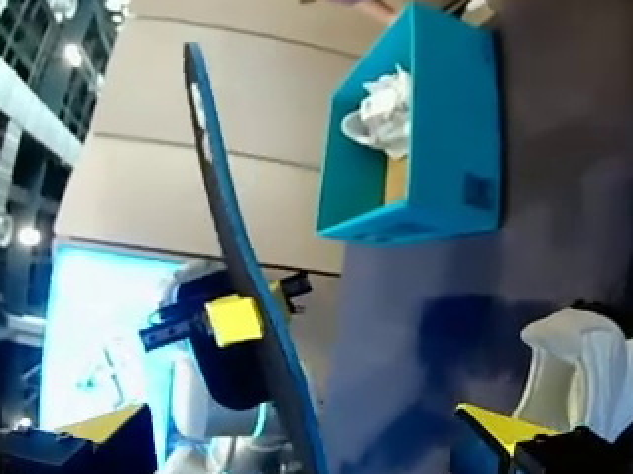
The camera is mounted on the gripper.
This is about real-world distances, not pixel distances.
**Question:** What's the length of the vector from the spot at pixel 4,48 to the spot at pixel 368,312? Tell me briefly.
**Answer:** That's roughly 5915 mm.

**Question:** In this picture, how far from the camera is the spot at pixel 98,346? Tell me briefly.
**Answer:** Close to 1678 mm.

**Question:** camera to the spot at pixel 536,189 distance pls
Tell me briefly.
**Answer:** I'd estimate 440 mm.

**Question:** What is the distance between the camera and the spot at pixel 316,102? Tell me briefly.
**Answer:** That's 2459 mm.

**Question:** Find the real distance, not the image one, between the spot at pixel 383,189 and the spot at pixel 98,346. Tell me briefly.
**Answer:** ~1521 mm

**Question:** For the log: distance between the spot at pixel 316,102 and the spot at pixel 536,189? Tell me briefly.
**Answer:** approx 2173 mm

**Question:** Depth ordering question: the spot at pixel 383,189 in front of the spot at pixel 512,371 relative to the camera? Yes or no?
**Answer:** no

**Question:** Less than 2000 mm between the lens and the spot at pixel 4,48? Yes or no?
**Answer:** no

